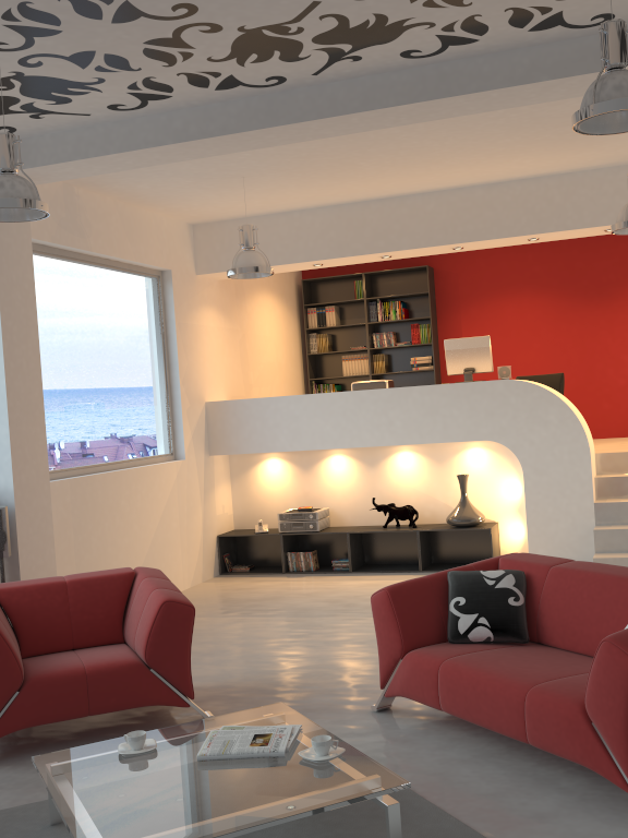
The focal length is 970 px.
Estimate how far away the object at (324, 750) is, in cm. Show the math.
Edges: (299, 751), (344, 751)
True span ≈ 17.2 cm
Apparent span = 344 − 299 = 45 px
Depth = focal length × true span / apparent span = 970 × 17.2 / 45 = 370.8 cm
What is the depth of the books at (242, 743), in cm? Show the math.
Edges: (203, 743), (296, 739)
True span ≈ 36.9 cm
Apparent span = √((296 − 203)² + (743 − 739)²) = 93 px
Depth = focal length × true span / apparent span = 970 × 36.9 / 93 = 384.9 cm
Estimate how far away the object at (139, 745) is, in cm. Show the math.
Edges: (117, 748), (156, 741)
True span ≈ 15.6 cm
Apparent span = √((156 − 117)² + (748 − 741)²) = 40 px
Depth = focal length × true span / apparent span = 970 × 15.6 / 40 = 378.3 cm
